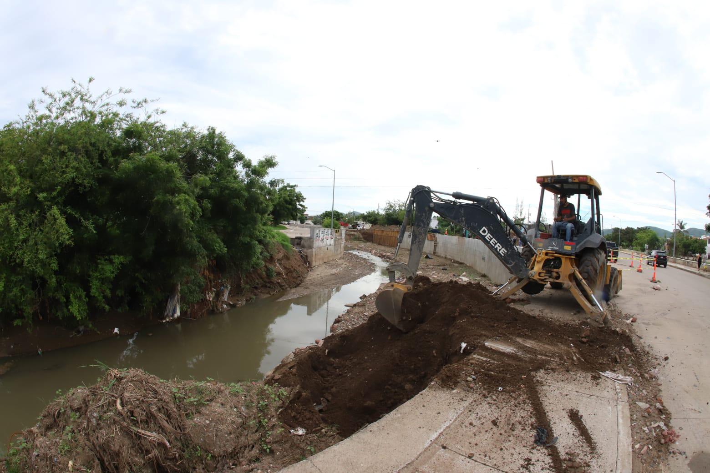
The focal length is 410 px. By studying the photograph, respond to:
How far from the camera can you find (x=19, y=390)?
316 inches

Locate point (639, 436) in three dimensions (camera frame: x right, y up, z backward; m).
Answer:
(2.97, -2.09, -4.30)

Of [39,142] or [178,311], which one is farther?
[178,311]

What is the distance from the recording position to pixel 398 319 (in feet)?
24.2

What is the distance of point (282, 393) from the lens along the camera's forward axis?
17.4 feet

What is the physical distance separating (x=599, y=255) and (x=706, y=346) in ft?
8.14

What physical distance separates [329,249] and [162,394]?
24.9 metres

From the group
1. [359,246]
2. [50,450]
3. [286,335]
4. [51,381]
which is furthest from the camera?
[359,246]

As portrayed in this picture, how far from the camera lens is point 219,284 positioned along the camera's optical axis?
14.8m

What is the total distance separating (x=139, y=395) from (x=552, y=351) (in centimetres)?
533

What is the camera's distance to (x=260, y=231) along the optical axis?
49.0 feet

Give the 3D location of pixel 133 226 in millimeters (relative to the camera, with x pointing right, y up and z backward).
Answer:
(-5774, 255, -10734)

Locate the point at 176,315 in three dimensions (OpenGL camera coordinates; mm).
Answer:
(-5568, -2482, -12891)

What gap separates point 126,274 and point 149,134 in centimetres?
382

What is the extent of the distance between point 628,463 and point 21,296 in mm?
10912

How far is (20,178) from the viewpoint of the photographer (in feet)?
28.3

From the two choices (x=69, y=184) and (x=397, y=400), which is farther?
(x=69, y=184)

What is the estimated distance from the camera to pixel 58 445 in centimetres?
360

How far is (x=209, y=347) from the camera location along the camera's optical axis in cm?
1105

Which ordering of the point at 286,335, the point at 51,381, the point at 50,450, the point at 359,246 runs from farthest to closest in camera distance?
the point at 359,246
the point at 286,335
the point at 51,381
the point at 50,450

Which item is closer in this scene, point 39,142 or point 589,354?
point 589,354

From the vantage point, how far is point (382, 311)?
729cm

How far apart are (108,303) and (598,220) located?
12.8 meters
